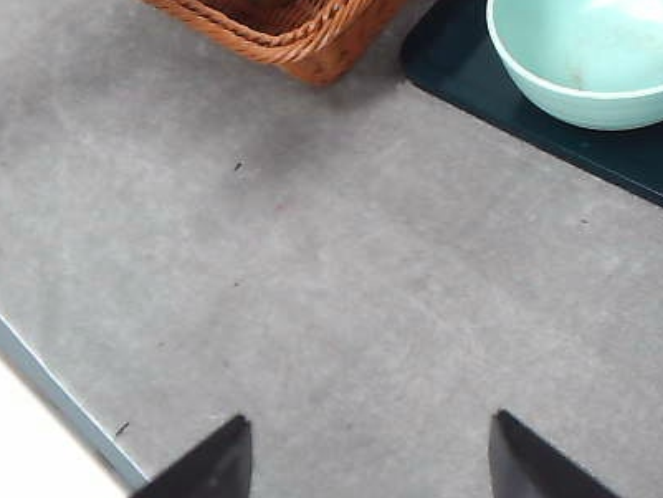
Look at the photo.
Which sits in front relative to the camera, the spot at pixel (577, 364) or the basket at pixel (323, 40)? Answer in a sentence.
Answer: The spot at pixel (577, 364) is the nearer one.
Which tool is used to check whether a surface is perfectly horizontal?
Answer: A spirit level.
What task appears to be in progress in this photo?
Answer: No definite task is evident, as the gripper is open over a bare area of the surface and holds nothing visible.
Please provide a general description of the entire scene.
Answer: The photo looks down on a mottled grey surface with a few small dark marks on it. A brown woven basket is partly visible at the top, and a pale mint-green bowl rests on a dark tray-like object at the upper right. Two blurred dark gripper tips appear at the bottom edge.
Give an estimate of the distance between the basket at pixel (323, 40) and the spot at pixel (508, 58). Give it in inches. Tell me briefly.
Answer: Somewhere around 3.8 inches.
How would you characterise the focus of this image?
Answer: The image is somewhat soft overall, and the dark tips at the bottom edge are noticeably blurred.
